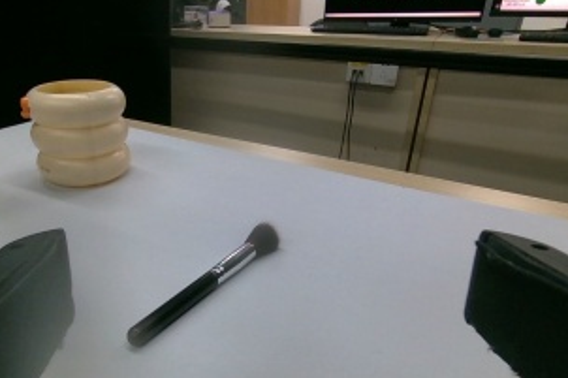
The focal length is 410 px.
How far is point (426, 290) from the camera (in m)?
0.286
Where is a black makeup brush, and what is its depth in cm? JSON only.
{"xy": [260, 245], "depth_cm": 32.1}
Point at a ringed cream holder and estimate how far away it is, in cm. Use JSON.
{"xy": [74, 108], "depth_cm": 39.6}
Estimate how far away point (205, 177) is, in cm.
46.6
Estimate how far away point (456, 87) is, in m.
1.347
